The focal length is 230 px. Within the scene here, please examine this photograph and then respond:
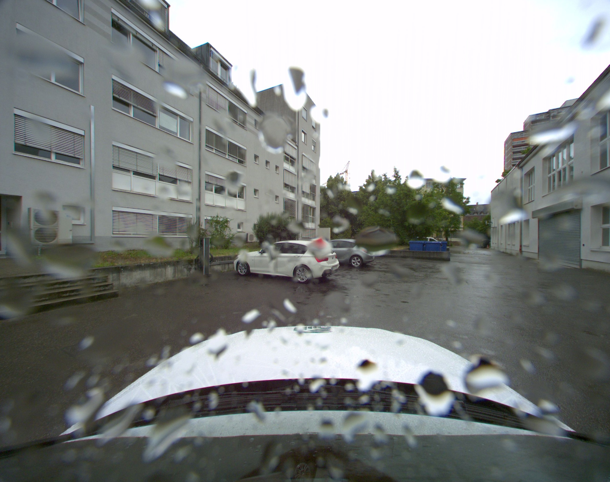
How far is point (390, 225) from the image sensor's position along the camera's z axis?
2433cm

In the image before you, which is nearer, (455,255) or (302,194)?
(455,255)

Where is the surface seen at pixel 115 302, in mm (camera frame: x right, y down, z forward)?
(-4477, 1423, 5280)

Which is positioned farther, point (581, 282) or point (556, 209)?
point (556, 209)

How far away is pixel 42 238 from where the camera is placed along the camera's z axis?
8.40 m

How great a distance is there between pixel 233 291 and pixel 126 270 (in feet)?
10.4

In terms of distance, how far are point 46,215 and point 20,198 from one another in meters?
1.29

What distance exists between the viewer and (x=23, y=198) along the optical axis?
335 inches

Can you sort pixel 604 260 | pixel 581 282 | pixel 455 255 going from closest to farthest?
pixel 581 282
pixel 604 260
pixel 455 255

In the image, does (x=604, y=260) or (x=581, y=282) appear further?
(x=604, y=260)

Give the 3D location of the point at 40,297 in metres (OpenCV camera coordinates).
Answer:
(-5.54, 1.18, 4.71)

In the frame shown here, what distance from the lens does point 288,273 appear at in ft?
26.5

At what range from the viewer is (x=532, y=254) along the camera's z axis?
19.2 metres

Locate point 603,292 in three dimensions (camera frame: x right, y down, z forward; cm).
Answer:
(822, 146, 638)

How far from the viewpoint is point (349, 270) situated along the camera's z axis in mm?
10751

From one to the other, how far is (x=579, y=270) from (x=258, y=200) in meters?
20.6

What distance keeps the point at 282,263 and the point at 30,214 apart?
9560 mm

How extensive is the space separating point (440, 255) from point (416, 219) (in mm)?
9929

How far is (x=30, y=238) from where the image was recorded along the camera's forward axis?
8460mm

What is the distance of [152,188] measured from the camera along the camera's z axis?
12.6 m

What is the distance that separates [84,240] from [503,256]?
29321 millimetres

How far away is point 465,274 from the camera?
1005cm

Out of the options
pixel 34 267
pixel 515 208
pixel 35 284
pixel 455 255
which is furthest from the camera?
pixel 515 208
